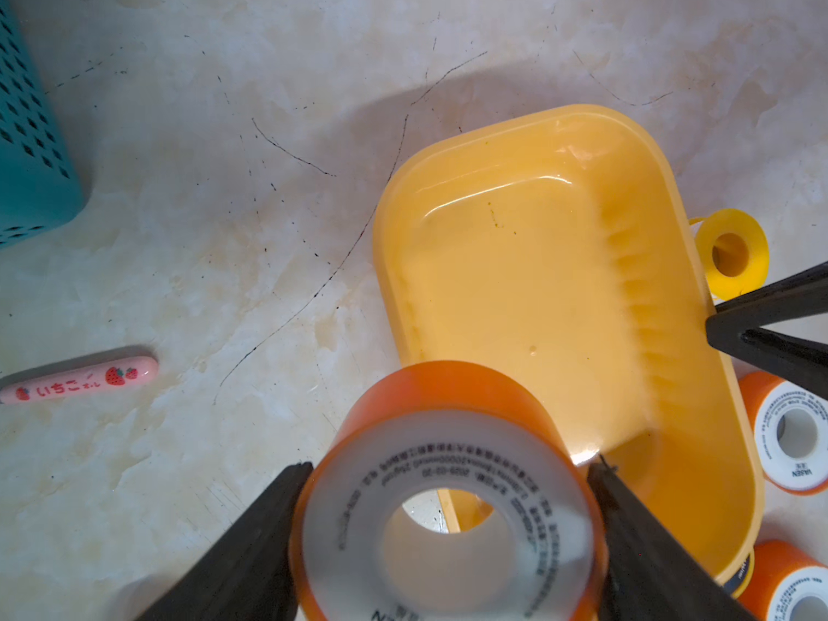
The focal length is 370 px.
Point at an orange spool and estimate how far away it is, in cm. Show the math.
Pixel: (446, 426)
Edge pixels: (302, 491), (590, 491)
Size in the image = 590 - 302 = 288 px
Actual size ≈ 5.8 cm
Distance from the camera = focal length · actual size / size in the image = 370 · 5.8 / 288 = 7.5 cm
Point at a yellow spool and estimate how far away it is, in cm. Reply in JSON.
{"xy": [730, 235], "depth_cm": 24.1}
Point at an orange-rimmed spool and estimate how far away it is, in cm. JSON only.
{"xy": [803, 431], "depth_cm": 24.5}
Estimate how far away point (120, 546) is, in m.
0.214
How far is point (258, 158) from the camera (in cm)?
23.2
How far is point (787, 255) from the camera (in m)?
0.262
